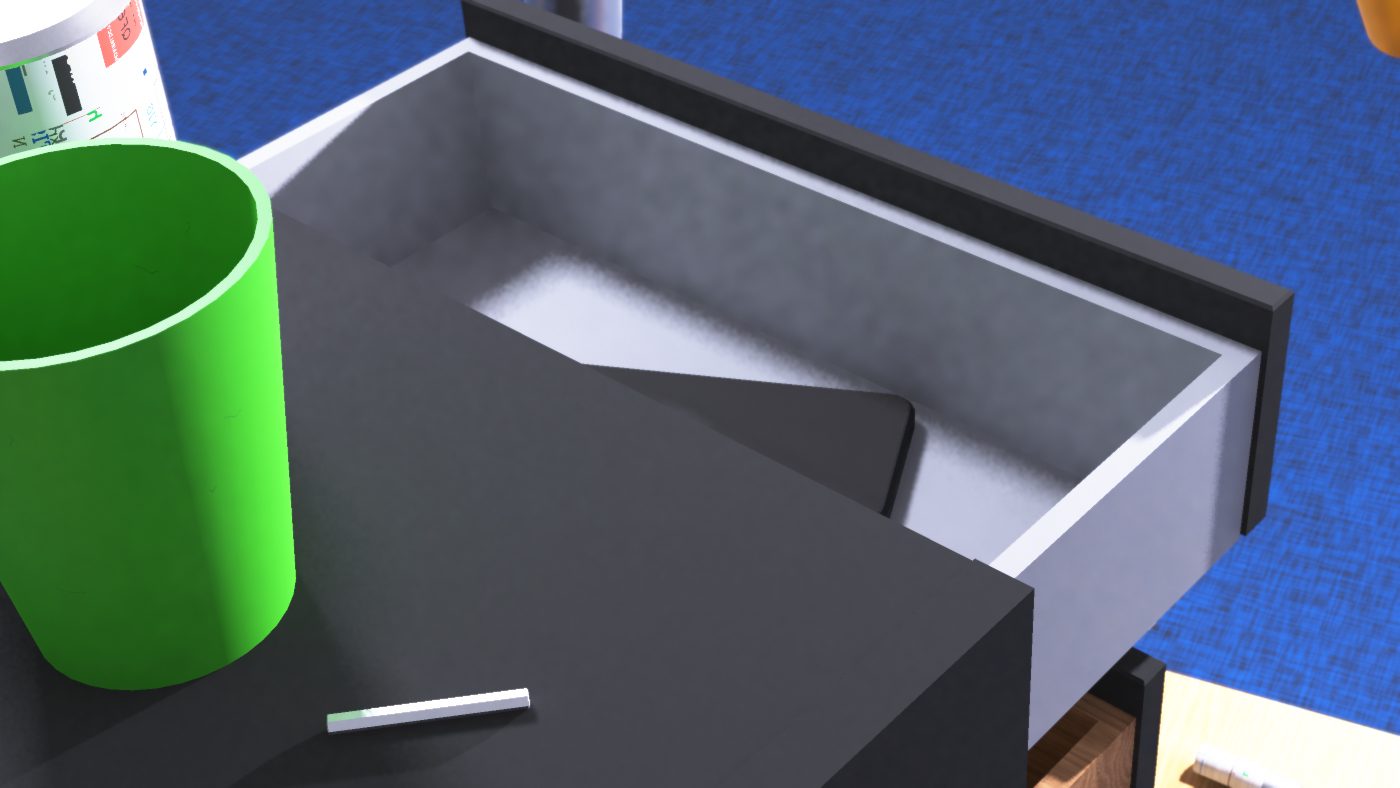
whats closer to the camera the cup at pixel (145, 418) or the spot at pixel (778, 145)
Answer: The cup at pixel (145, 418)
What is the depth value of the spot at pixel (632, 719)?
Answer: 45.2 centimetres
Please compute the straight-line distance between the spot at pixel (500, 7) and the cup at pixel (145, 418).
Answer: 38.4 centimetres
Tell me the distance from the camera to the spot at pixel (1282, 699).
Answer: 209.8 centimetres
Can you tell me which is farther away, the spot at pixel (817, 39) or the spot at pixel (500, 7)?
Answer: The spot at pixel (817, 39)
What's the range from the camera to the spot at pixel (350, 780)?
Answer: 44.4 centimetres
